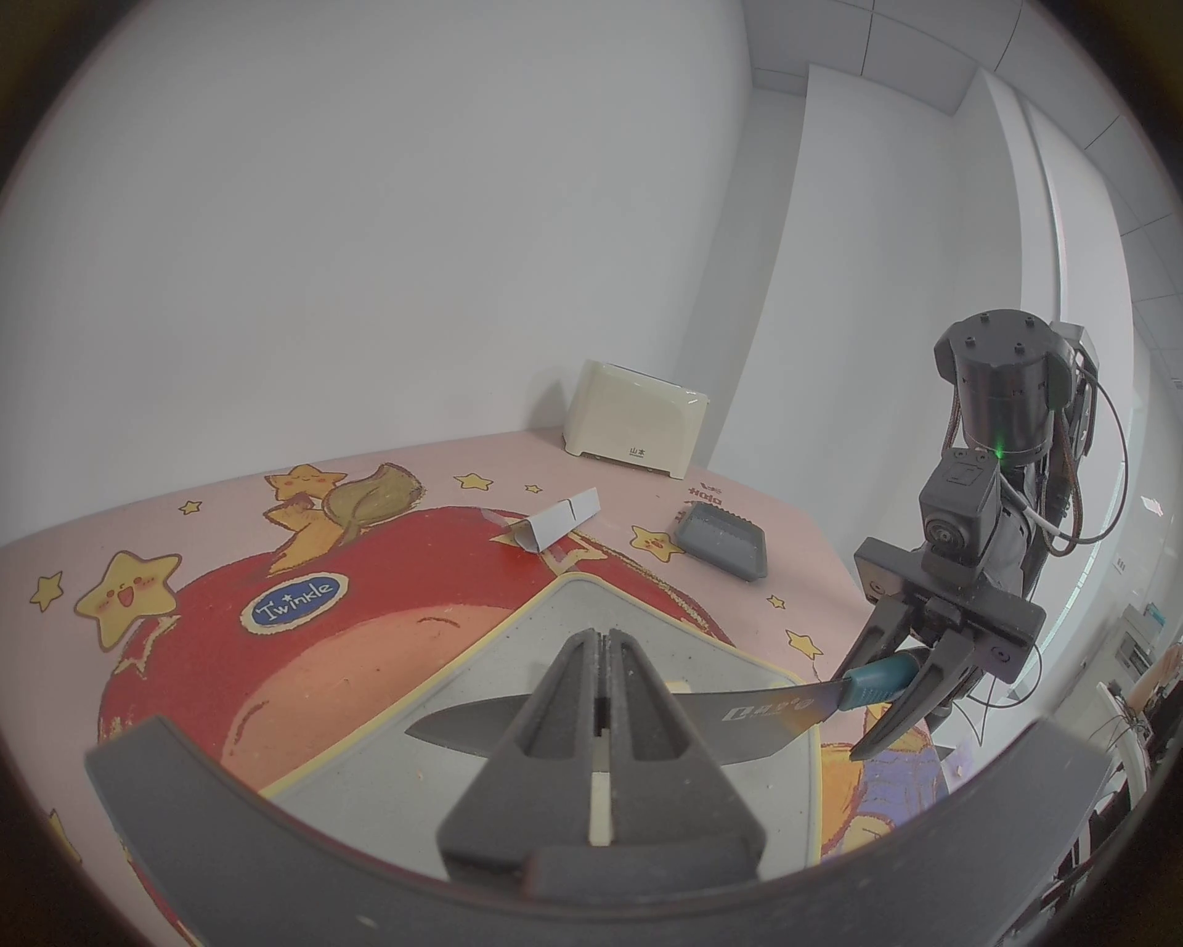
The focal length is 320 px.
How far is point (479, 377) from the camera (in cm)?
43.8
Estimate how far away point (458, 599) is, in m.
0.180
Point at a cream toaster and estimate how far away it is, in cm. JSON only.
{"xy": [634, 420], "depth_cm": 52.5}
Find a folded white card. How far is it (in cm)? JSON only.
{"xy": [556, 521], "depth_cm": 27.1}
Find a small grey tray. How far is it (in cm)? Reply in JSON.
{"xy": [721, 541], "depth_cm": 35.8}
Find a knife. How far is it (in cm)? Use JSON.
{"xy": [740, 716], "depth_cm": 8.6}
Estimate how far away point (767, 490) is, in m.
1.303
